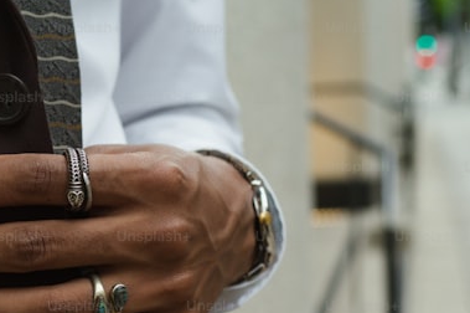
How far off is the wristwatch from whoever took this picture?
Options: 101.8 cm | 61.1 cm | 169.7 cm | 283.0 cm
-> 101.8 cm
